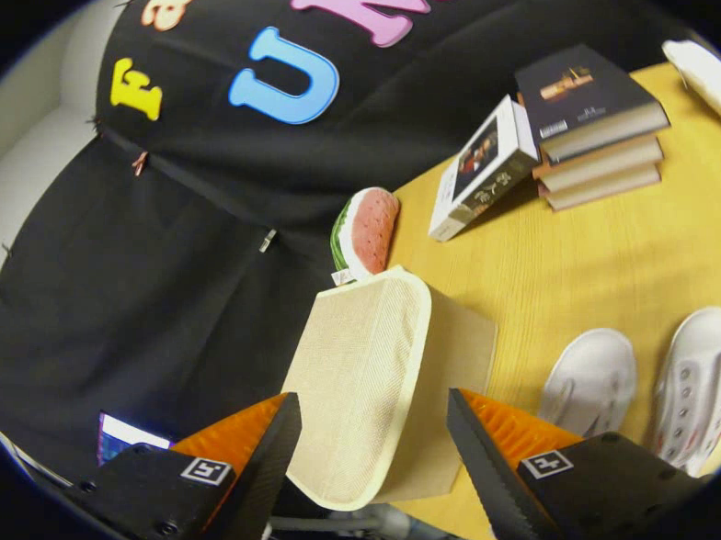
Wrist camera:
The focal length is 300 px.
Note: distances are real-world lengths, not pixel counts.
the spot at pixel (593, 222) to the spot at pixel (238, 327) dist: 1119 millimeters
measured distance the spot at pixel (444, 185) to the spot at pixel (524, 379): 422 millimeters
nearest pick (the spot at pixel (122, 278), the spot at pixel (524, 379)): The spot at pixel (524, 379)
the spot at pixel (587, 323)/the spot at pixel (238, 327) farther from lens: The spot at pixel (238, 327)
